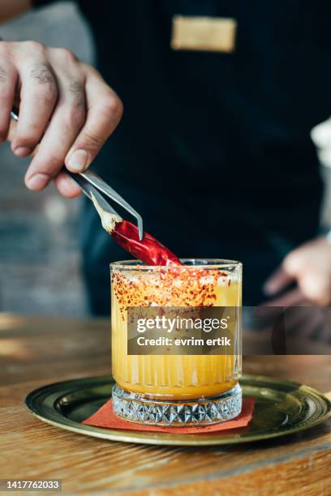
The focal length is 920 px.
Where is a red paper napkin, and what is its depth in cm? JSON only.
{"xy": [121, 424], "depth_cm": 53.2}
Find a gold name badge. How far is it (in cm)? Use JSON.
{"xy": [204, 33], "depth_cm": 103.9}
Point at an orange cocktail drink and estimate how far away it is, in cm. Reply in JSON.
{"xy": [171, 365], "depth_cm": 55.8}
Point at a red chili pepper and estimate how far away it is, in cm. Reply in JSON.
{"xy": [144, 245], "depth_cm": 58.3}
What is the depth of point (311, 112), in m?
1.09
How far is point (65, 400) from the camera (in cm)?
57.6
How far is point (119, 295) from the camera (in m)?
0.57
